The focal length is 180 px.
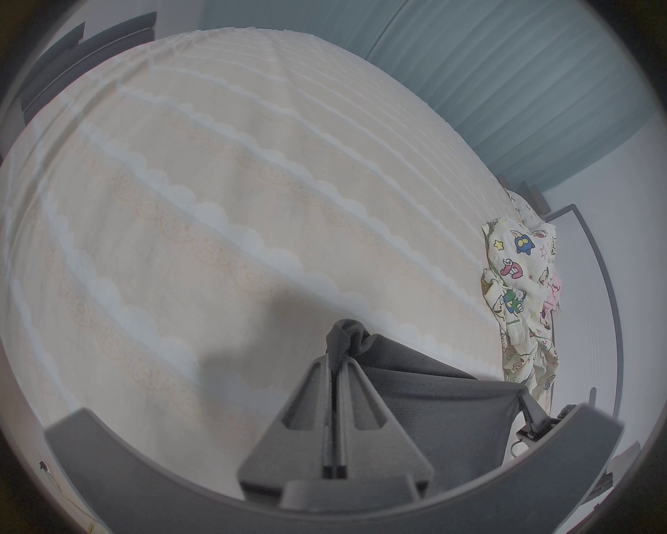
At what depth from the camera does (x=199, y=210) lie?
3.83 inches

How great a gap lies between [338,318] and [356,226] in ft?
0.251

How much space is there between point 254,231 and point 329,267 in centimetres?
5.6

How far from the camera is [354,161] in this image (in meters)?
0.179

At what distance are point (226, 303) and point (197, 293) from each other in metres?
0.017

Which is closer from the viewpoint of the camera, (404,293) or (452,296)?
(404,293)

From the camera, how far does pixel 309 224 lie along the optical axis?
12.9cm

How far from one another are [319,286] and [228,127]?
0.543 ft

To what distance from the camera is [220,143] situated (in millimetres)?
117

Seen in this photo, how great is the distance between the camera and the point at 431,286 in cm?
16.8

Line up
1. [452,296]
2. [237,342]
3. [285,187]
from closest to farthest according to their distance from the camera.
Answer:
[237,342], [285,187], [452,296]

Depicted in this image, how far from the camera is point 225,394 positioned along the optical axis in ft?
0.244

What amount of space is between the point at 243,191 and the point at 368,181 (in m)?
0.125

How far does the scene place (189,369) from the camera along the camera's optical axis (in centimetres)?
7.0

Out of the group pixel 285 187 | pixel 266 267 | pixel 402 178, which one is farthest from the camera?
pixel 402 178

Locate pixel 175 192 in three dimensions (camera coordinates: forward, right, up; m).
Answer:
(0.092, -0.106, 0.051)

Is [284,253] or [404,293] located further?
[404,293]

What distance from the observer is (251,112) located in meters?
0.142

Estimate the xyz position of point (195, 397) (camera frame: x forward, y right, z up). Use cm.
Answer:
(6.7, -7.1, -6.8)

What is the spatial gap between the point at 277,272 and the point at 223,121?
0.158m

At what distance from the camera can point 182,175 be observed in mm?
97

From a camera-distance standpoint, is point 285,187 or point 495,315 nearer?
point 285,187

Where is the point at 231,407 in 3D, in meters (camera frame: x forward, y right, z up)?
(0.073, -0.053, -0.074)
